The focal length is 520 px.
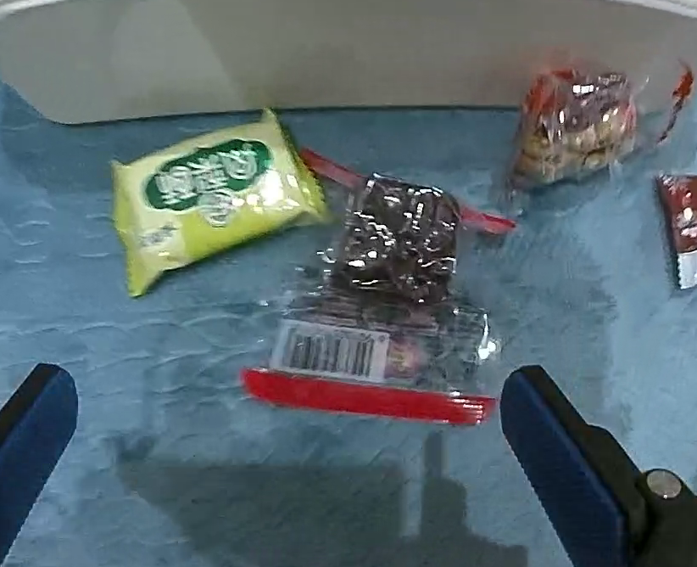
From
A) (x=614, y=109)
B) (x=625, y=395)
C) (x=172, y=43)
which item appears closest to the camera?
(x=172, y=43)

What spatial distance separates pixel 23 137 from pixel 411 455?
194 mm

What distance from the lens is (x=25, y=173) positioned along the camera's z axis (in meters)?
0.175

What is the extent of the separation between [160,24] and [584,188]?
172 millimetres

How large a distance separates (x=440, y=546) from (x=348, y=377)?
0.235 ft

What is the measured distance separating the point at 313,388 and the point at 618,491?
0.115 meters

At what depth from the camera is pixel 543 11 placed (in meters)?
0.127

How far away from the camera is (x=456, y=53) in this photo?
0.497 feet

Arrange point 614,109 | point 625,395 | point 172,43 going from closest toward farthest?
point 172,43, point 614,109, point 625,395

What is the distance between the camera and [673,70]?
159 mm

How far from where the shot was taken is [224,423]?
168mm

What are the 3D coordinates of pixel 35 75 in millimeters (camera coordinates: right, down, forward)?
(-99, -65, 134)

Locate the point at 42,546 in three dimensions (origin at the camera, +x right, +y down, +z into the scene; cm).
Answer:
(-10.7, 10.1, 15.1)

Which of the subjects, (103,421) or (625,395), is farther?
(625,395)

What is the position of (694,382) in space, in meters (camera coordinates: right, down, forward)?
(0.154, 0.047, 0.191)

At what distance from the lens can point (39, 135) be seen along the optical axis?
178mm

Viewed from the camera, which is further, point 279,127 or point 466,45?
point 279,127

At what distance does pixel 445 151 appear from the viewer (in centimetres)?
19.4

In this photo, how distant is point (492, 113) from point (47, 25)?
166 mm

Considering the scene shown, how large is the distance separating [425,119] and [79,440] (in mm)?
176

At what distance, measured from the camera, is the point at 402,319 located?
17.8 cm

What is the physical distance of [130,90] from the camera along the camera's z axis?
155 mm

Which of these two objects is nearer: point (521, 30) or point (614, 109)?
point (521, 30)
